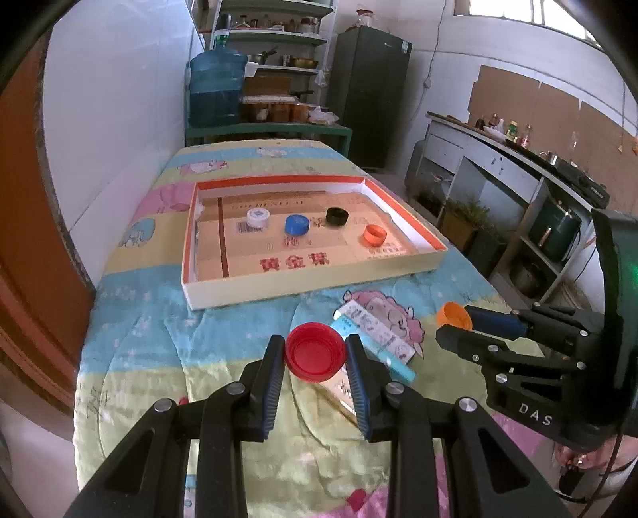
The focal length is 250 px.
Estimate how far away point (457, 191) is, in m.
1.26
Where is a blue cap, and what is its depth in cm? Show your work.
Pixel: (296, 224)
Edges: (284, 225), (309, 225)
Apparent size = 309 - 284 = 25 px
Physical size: about 3.0 cm
Distance = focal length * physical size / apparent size = 250 * 3.0 / 25 = 30.0 cm
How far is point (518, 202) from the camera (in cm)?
104.9
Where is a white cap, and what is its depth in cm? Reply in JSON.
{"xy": [257, 218], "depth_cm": 28.6}
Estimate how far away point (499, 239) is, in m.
1.05
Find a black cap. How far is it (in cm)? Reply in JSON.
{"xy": [337, 216], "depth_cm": 32.0}
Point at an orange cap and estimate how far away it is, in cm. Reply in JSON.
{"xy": [374, 234], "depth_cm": 32.5}
